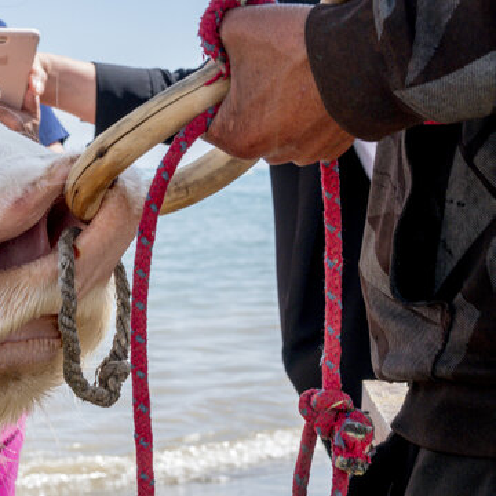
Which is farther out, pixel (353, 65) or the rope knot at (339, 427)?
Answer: The rope knot at (339, 427)
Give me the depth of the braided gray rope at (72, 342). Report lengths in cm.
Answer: 113.0cm
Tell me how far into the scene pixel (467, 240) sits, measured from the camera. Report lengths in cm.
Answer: 115.5cm
